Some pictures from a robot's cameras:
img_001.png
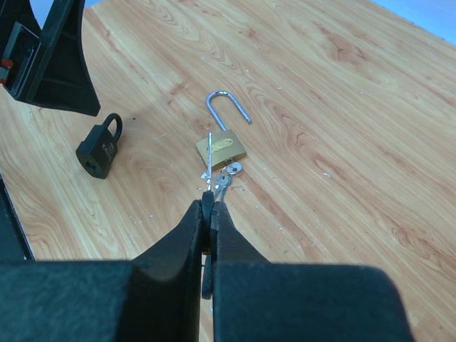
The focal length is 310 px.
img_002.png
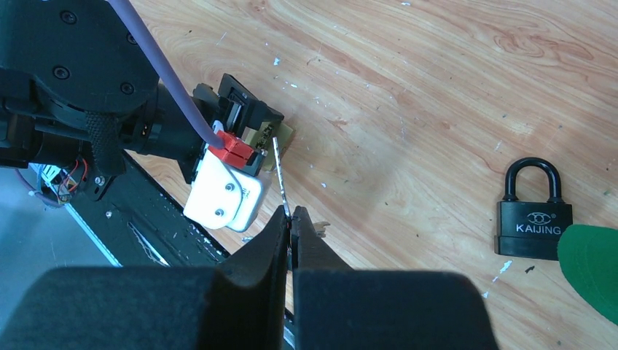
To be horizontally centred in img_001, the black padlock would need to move right.
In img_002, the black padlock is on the right.
